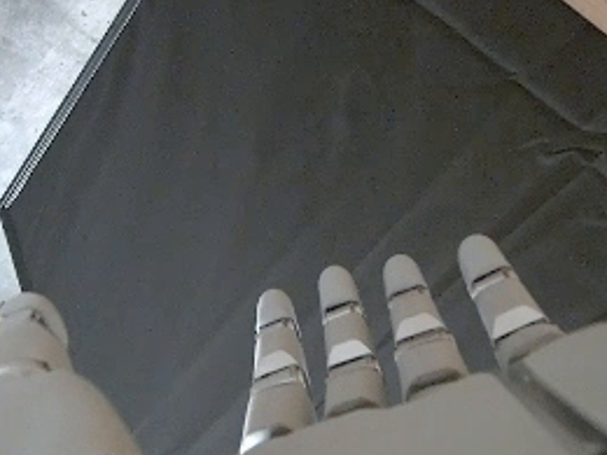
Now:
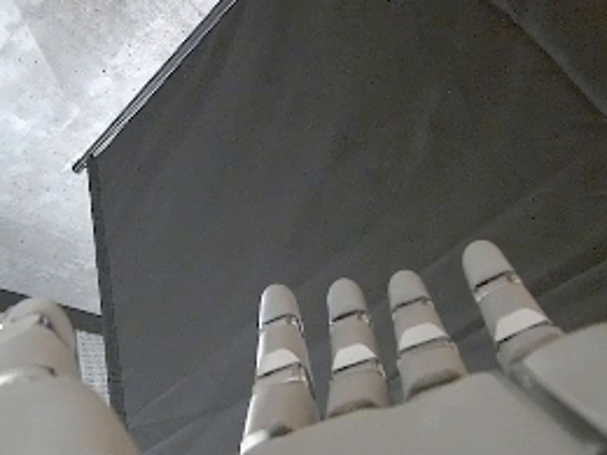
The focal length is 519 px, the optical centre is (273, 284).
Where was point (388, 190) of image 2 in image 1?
[317, 183]
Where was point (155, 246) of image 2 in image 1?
[89, 288]
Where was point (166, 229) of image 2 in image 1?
[98, 268]
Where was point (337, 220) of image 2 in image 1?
[272, 223]
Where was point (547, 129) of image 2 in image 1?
[458, 95]
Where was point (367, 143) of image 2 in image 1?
[288, 141]
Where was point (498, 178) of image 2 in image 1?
[421, 151]
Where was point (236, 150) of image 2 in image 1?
[157, 172]
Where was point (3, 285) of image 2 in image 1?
out of view
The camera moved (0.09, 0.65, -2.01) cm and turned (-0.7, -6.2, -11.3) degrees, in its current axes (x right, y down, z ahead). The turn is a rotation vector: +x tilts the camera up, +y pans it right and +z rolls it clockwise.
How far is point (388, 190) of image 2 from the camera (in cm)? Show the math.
In image 1: (317, 183)
Lens distortion: small, but non-square pixels can throw off triangulation
Estimated depth ≈ 66.4 cm
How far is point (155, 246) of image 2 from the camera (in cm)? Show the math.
In image 1: (89, 288)
Lens distortion: small
Without the rotation = (89, 288) rotated by (0.7, 6.2, 11.3) degrees = (153, 252)
Parallax in y = 252 − 246 = 6 px, too small to triangulate
Estimated depth ≈ 91.9 cm
